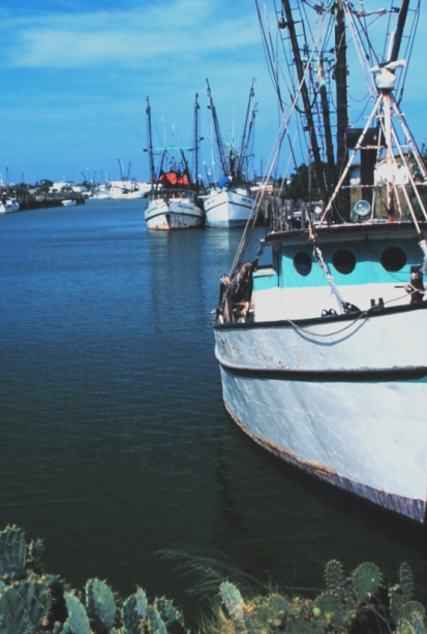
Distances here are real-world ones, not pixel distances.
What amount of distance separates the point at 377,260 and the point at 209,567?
17.2 ft

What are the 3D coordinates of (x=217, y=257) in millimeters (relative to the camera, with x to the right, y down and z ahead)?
(269, -4107, 61631)

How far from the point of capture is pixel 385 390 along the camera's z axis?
1216 cm

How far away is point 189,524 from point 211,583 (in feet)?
8.06

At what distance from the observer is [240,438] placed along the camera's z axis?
18.2 m

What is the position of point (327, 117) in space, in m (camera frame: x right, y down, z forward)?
(2.08, -3.66, 16.32)

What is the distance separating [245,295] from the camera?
18.6 meters

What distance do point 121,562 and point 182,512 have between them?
223 centimetres

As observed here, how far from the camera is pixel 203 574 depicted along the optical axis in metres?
12.2

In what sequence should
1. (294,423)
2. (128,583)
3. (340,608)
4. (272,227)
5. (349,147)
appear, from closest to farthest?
1. (340,608)
2. (128,583)
3. (294,423)
4. (349,147)
5. (272,227)

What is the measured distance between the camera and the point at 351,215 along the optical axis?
16.1 metres

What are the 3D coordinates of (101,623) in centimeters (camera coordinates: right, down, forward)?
(-76, 204, 623)

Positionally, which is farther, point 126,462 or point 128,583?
point 126,462

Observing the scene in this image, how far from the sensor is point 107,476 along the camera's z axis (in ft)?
53.0

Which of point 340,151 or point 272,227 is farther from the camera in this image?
point 272,227

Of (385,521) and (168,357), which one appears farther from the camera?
(168,357)

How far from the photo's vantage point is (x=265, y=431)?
53.1 feet

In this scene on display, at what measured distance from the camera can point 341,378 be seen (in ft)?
41.6

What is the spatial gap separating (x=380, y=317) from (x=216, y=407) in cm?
921

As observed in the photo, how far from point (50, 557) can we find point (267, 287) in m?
6.05

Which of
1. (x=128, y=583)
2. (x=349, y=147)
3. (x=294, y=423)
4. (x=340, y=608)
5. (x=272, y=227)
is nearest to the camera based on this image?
(x=340, y=608)

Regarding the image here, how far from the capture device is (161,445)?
18024mm

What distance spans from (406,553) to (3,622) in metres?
8.61
